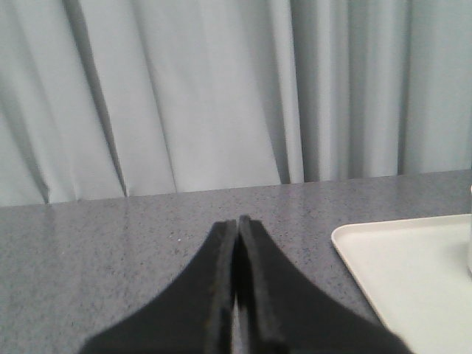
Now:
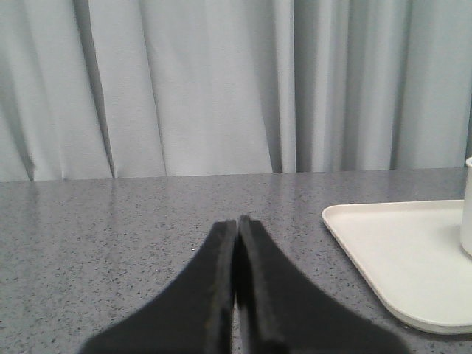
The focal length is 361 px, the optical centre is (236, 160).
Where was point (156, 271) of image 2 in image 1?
hidden
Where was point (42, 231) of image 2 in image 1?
[62, 263]
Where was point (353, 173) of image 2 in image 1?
[361, 182]
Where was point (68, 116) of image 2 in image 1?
[78, 139]
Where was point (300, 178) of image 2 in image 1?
[308, 189]
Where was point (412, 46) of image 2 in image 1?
[416, 50]
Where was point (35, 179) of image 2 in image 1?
[50, 201]
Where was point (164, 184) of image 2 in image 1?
[174, 202]
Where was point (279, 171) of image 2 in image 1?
[287, 182]
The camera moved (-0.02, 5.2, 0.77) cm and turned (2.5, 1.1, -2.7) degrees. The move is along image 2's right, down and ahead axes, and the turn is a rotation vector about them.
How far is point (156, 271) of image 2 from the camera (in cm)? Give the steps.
In image 1: hidden, so can't triangulate
Depth ~ 33.6 cm
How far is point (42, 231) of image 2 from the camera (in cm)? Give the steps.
In image 1: (62, 263)
Lens distortion: small
Without the rotation = (62, 263) rotated by (-2.5, -1.1, 2.7) degrees = (46, 273)
Parallax in y = 273 - 231 = 42 px
Pixels from centre = 273 - 160 = 113 px
Depth = (focal length * move down - pixels from centre * move ahead) / parallax = (361 * 5.2 - 113 * 0.77) / 42 = (1877.2 - 87.01) / 42 = 1790.19 / 42 = 42.6 cm
